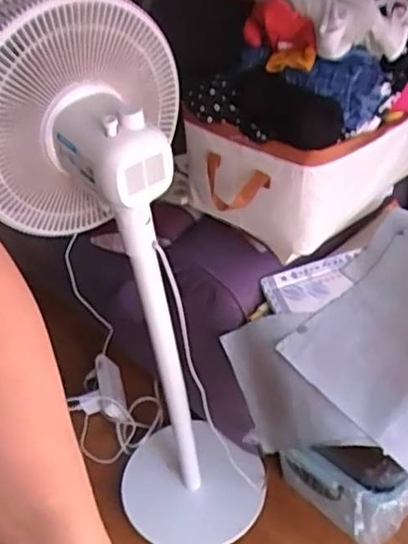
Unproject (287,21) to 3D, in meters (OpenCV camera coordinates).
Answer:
(0.118, -0.352, 0.898)

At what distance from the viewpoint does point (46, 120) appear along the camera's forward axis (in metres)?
0.767

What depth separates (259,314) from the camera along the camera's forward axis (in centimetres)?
110.6

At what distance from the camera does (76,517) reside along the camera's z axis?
0.323m

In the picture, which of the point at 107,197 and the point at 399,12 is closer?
the point at 107,197

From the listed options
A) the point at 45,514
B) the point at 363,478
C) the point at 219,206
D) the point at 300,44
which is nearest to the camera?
the point at 45,514

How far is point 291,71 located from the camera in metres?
0.917

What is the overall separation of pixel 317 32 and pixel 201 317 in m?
0.531

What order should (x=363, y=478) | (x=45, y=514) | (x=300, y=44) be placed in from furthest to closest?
1. (x=363, y=478)
2. (x=300, y=44)
3. (x=45, y=514)

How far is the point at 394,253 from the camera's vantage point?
1094mm

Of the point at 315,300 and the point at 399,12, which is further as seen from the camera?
the point at 315,300

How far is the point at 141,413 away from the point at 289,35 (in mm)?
1030

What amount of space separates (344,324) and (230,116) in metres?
0.384

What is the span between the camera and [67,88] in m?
0.749

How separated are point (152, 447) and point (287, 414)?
23.60 inches

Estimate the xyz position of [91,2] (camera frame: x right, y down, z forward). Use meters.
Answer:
(-0.131, -0.312, 0.740)

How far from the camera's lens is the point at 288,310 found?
3.511 feet

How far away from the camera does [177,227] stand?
1216mm

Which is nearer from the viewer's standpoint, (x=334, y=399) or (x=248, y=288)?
(x=334, y=399)

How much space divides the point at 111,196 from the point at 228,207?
0.314 metres

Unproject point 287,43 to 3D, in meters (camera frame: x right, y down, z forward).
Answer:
(0.122, -0.332, 0.924)

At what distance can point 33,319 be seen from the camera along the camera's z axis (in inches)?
15.98

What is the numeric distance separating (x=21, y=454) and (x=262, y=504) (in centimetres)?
114.5
